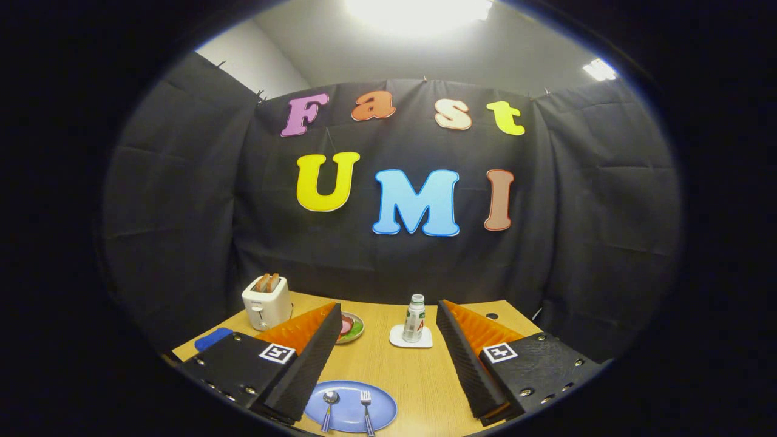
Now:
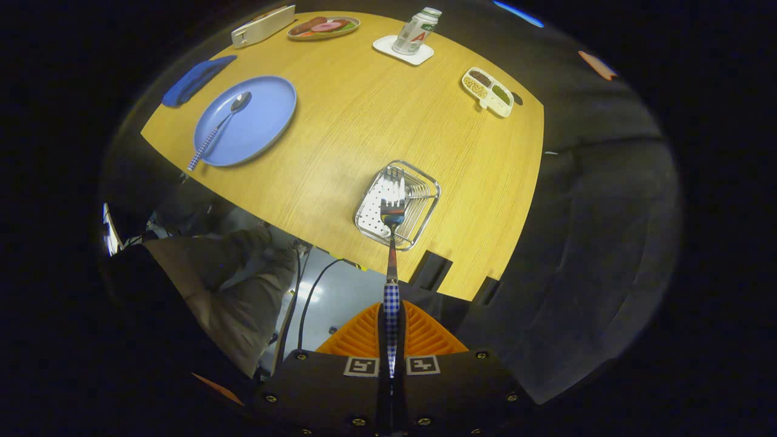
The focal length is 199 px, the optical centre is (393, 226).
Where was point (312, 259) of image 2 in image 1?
hidden
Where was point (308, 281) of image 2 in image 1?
hidden
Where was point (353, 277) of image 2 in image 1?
hidden
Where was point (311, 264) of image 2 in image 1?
hidden
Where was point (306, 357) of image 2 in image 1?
on the gripper
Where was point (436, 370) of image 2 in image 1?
on the gripper
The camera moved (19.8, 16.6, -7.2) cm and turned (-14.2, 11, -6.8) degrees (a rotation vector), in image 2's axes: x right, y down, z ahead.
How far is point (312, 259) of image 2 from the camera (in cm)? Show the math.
In image 1: hidden, so can't triangulate
Estimated depth: about 99.2 cm
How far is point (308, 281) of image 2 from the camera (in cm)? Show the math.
In image 1: hidden, so can't triangulate
Estimated depth: about 97.8 cm
